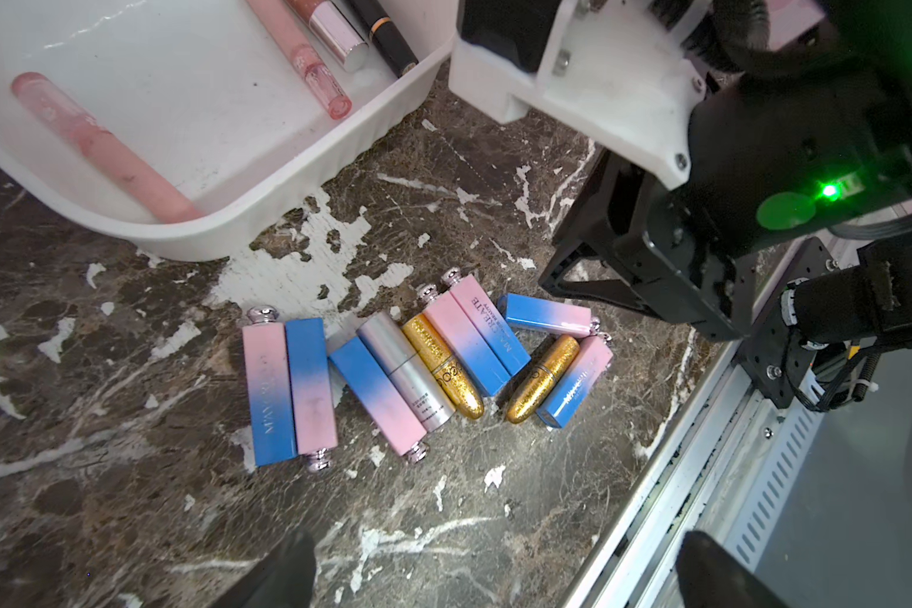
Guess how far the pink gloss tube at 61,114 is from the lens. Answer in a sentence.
The estimated depth of the pink gloss tube at 61,114 from the camera is 204 mm.
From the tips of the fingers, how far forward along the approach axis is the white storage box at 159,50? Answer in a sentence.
The approach-axis offset between the TCP and the white storage box is 215 mm.
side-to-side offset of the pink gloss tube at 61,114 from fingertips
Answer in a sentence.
The lateral move that lines the hand up with the pink gloss tube at 61,114 is 225 mm to the left.
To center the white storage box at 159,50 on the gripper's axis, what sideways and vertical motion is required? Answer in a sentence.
The alignment correction needed for the white storage box at 159,50 in gripper coordinates is 199 mm to the left and 120 mm up.
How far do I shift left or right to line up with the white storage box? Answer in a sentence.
With respect to the gripper tips, the lateral displacement of the white storage box is 199 mm to the left.
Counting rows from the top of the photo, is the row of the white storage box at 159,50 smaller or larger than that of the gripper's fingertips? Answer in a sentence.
The row number is smaller for the white storage box at 159,50.
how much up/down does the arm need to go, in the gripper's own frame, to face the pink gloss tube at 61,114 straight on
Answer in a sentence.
According to the wrist camera, the pink gloss tube at 61,114 sits relative to the claw's center line at 88 mm up.
